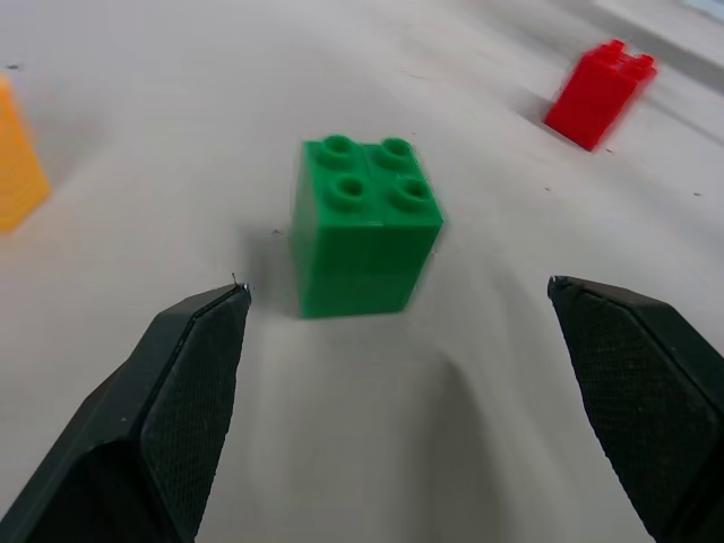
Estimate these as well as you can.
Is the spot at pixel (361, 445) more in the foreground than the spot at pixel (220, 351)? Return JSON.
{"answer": false}

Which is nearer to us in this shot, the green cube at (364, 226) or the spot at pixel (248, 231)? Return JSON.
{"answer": "green cube at (364, 226)"}

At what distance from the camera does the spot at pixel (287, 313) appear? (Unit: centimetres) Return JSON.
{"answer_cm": 12.3}

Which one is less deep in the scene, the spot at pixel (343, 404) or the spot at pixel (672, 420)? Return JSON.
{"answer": "spot at pixel (672, 420)"}

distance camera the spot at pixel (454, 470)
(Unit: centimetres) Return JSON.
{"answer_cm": 10.3}

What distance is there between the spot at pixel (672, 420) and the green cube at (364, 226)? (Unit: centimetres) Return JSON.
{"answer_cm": 6.7}

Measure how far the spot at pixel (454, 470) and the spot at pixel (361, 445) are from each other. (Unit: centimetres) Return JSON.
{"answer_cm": 2.2}

